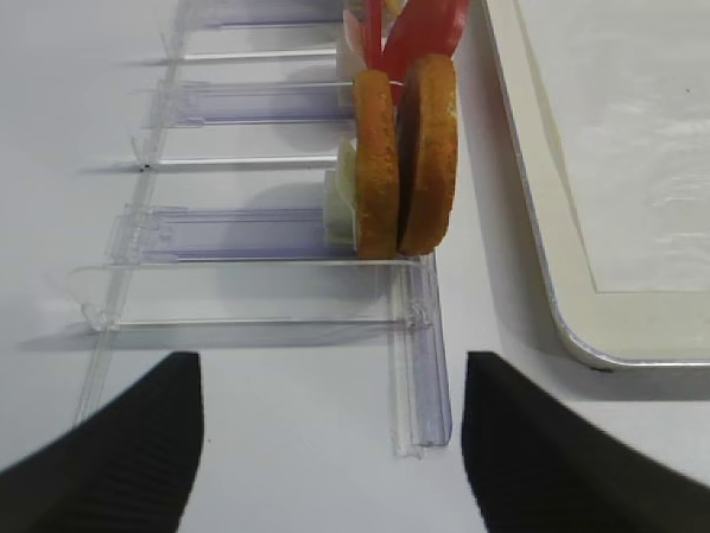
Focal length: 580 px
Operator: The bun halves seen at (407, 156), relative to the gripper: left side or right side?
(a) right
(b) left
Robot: (a) right
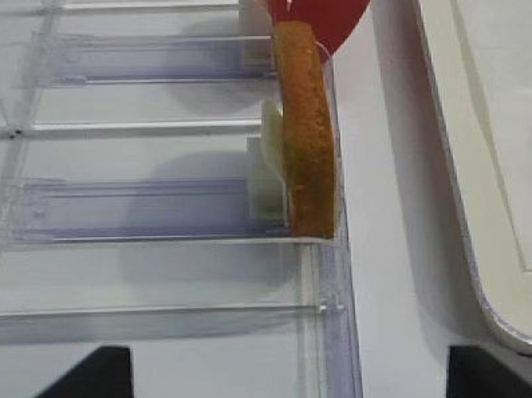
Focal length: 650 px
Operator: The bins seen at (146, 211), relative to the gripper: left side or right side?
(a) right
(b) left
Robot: (b) left
